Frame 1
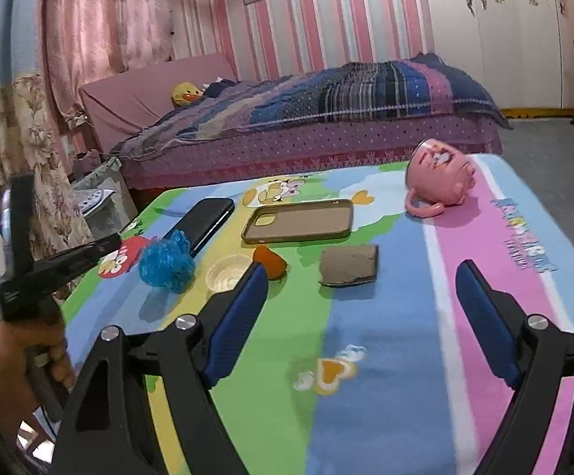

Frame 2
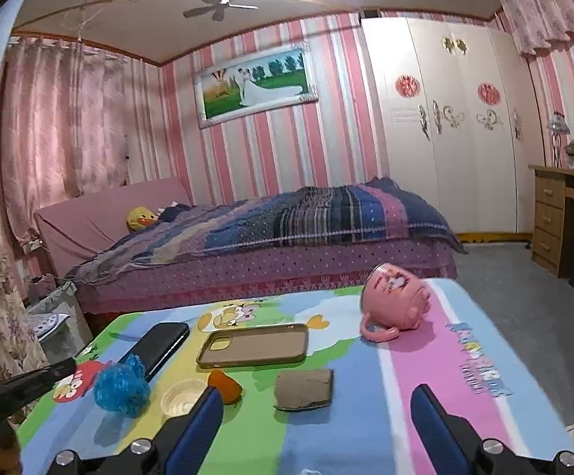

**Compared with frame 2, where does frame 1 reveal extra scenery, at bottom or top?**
bottom

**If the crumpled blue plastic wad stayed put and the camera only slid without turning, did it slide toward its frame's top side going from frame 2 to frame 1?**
no

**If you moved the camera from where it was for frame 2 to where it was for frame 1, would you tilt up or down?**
down

